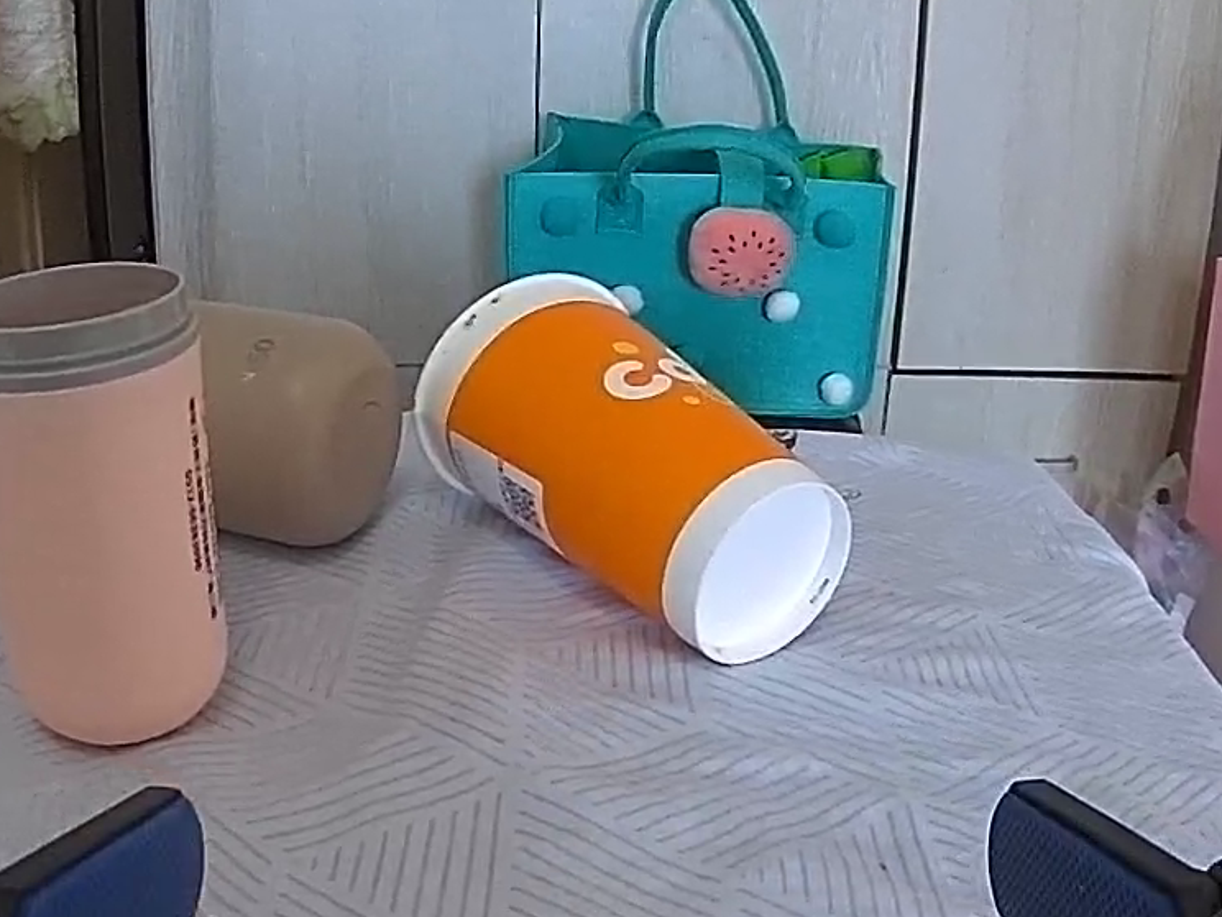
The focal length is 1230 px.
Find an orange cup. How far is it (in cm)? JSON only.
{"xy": [636, 460], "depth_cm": 34.9}
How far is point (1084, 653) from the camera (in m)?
0.364
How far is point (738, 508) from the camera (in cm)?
32.6
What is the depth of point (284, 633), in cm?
35.4
